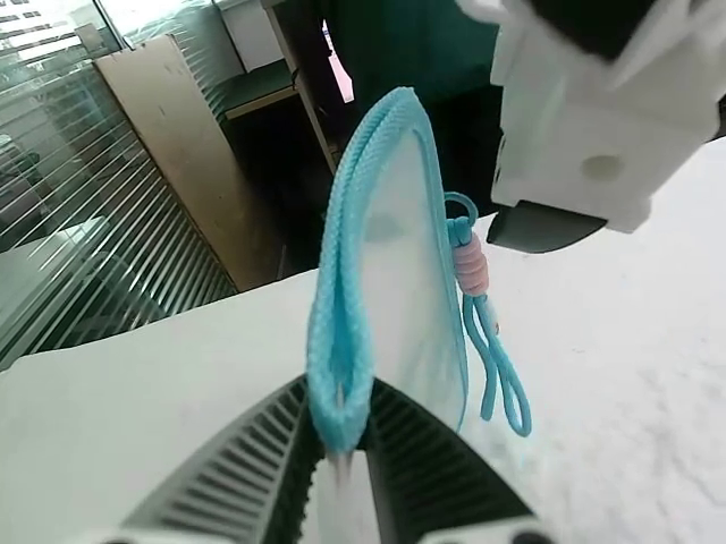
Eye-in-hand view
> ok so the surface at x=329, y=358 and the surface at x=83, y=192, which one is further away from the camera in this shot
surface at x=83, y=192
> quick check: the surface at x=87, y=381 or the surface at x=359, y=330 closer to cam?
surface at x=359, y=330
> Need the farther of the surface at x=616, y=528 and the surface at x=17, y=374 from the camera.
surface at x=17, y=374
